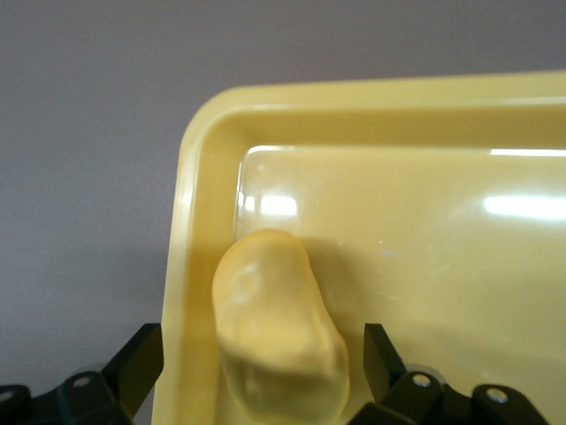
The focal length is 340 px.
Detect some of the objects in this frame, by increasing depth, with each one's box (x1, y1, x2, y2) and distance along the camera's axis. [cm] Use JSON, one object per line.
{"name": "yellow potato", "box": [213, 229, 349, 425], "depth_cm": 16.0}
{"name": "yellow plastic tray", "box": [153, 73, 566, 425], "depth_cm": 18.1}

